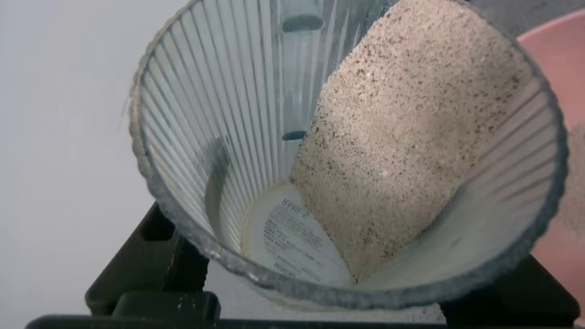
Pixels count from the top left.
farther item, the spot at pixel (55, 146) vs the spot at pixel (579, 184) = spot at pixel (55, 146)
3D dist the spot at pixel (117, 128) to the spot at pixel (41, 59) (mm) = 139
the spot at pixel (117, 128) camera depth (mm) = 413
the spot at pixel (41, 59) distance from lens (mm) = 406
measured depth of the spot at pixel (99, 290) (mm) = 66
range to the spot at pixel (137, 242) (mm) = 76
